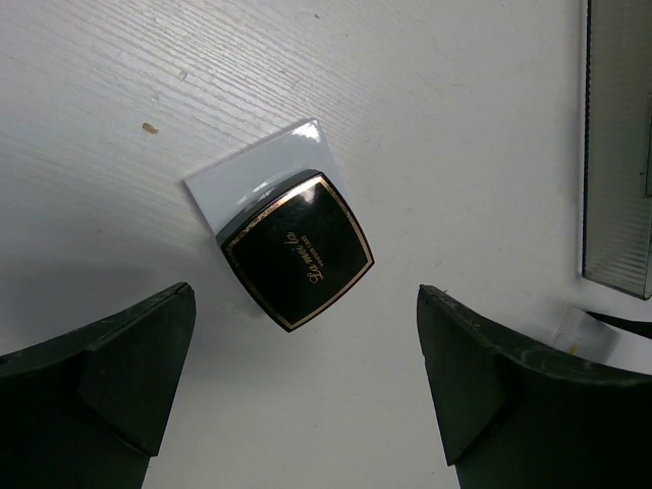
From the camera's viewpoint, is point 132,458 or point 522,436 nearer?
point 522,436

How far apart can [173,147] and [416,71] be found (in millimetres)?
144

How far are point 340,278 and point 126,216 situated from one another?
11.1cm

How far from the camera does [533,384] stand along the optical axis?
6.8 centimetres

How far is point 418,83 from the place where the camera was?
0.774ft

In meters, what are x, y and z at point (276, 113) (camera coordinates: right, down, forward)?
(-0.022, -0.070, 0.208)

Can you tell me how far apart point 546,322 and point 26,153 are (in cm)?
38.6

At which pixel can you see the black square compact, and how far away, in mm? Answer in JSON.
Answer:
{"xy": [297, 252], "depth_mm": 199}

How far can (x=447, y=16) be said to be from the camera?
23.2cm

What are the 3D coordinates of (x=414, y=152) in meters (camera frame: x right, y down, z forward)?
(0.059, -0.060, 0.248)

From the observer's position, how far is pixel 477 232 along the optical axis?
286 mm

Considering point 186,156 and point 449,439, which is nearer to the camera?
point 449,439

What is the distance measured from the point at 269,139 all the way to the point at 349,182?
0.055 meters

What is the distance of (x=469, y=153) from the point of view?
0.265 m

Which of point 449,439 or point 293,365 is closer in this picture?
point 449,439

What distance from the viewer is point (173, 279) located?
0.209m

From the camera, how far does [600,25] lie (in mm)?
267

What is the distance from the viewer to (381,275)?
0.862 feet
